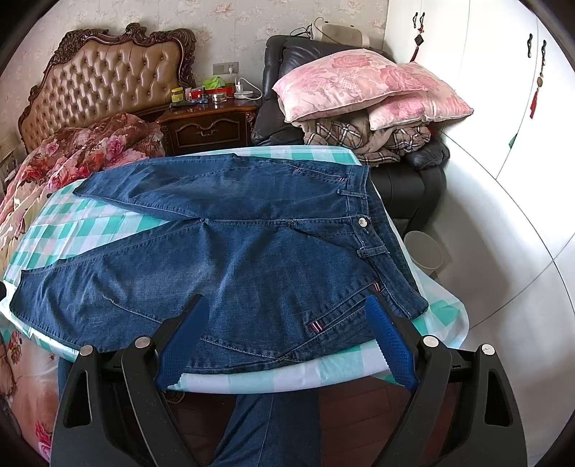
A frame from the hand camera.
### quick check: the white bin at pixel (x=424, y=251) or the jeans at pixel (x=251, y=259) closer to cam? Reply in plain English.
The jeans is in front.

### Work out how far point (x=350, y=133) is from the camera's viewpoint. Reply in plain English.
Estimated at 76.0 cm.

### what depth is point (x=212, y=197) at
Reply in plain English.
Maybe 40.9 cm.

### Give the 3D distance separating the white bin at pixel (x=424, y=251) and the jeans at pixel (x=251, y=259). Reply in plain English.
It comes to 96.1 cm.

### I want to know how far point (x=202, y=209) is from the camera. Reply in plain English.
Roughly 36.7 cm.

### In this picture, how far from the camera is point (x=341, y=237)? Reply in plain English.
It's about 35.1 cm away.

